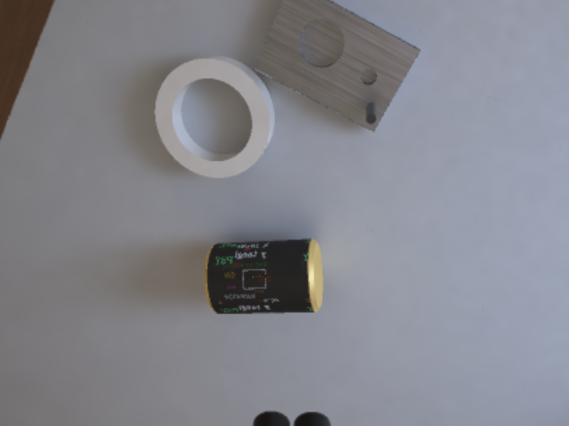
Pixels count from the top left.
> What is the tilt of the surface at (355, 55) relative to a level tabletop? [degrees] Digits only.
0
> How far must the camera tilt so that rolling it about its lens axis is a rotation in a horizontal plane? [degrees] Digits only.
25
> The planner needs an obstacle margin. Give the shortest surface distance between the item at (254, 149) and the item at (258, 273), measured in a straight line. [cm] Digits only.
6.9
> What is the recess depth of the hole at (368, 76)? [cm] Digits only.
0.8
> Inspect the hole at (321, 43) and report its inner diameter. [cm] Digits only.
3.8
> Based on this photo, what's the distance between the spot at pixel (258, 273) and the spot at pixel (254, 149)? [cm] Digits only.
11.8
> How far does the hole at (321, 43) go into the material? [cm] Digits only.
0.9
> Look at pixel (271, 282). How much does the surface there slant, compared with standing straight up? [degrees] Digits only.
69
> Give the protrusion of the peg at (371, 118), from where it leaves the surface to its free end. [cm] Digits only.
4.7
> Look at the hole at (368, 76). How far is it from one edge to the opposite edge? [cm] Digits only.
1.4
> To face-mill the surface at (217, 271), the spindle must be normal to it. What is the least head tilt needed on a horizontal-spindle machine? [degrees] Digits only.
48
